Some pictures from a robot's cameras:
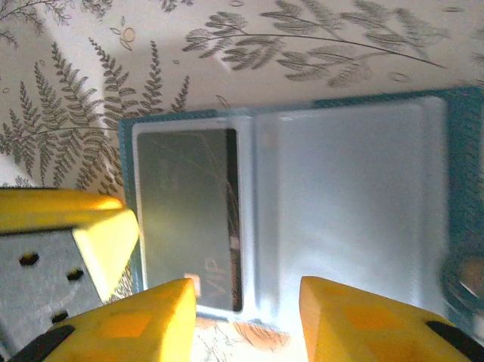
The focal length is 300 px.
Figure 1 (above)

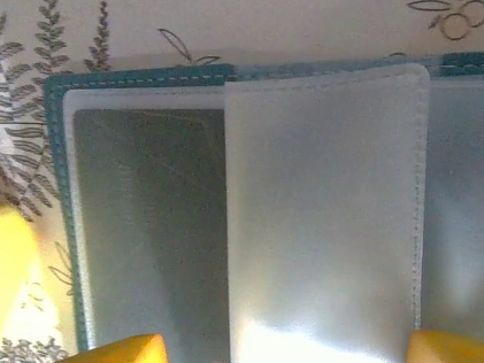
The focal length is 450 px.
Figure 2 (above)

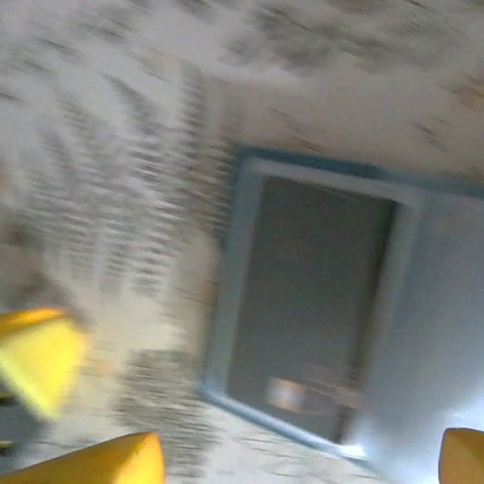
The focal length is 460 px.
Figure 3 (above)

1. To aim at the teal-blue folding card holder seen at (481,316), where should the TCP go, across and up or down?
54 mm to the right; 4 mm up.
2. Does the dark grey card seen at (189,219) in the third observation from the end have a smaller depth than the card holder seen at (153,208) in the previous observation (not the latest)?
No.
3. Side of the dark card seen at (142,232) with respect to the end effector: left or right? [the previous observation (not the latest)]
Left.
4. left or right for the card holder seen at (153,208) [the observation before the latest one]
Left.
